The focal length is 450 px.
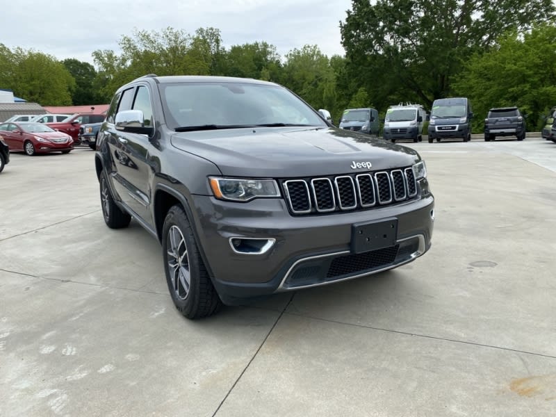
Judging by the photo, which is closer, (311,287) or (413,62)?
(311,287)

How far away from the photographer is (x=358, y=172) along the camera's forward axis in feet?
9.16

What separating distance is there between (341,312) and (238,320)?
0.73 meters

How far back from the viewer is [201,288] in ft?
9.31

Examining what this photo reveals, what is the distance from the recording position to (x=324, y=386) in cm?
233

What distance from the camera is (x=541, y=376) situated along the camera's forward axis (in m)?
2.38

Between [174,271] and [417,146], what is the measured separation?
17264 mm

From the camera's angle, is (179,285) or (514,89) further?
(514,89)

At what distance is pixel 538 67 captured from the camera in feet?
78.0

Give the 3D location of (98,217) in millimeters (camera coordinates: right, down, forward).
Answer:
(-2604, 126, 6500)

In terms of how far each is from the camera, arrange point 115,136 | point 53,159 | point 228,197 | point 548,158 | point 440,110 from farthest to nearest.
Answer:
point 440,110, point 53,159, point 548,158, point 115,136, point 228,197

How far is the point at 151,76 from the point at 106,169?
61.1 inches

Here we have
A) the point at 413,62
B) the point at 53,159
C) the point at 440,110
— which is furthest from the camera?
the point at 413,62

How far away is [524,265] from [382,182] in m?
1.98

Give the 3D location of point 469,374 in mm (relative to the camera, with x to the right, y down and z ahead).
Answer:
(1027, 893, 2406)

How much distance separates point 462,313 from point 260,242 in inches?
62.3

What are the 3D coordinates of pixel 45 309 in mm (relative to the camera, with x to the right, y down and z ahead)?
(-1748, 760, 3371)

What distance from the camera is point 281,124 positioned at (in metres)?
3.88

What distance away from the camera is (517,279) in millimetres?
3678

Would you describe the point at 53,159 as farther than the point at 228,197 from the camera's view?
Yes

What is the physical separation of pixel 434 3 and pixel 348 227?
38167 millimetres

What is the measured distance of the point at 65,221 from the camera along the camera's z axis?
6.24 m

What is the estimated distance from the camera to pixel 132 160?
4094 mm
